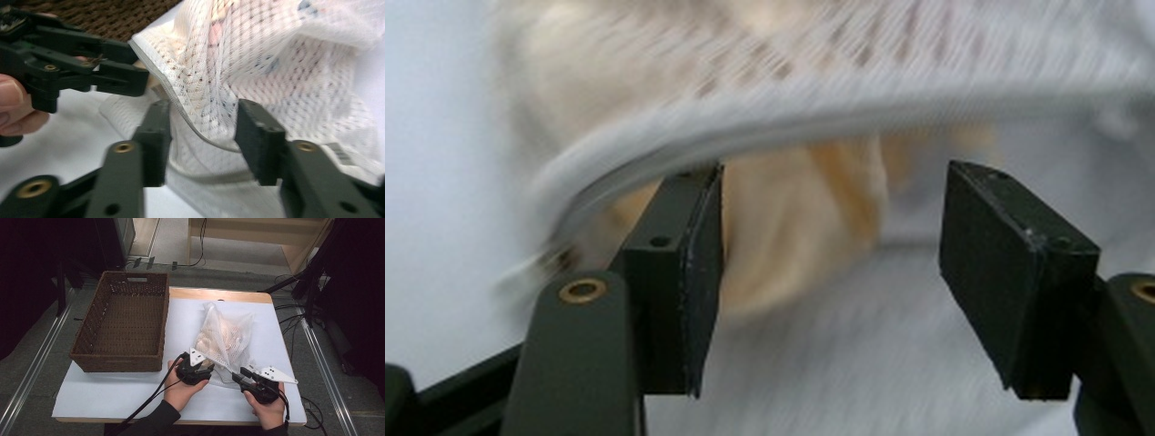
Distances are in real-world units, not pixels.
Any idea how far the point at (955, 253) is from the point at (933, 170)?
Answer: 79 mm.
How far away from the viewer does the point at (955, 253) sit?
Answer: 96 mm.
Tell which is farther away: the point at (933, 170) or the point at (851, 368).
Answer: The point at (933, 170).
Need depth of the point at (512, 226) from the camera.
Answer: 151 mm.
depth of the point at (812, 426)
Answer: 125 mm.
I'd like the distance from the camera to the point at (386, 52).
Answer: 184 mm.
